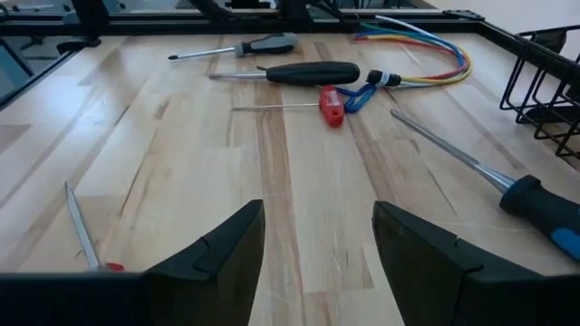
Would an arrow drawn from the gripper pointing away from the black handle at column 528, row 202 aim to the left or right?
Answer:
left
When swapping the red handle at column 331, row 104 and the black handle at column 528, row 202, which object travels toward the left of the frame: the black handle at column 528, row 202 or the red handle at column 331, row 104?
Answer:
the black handle
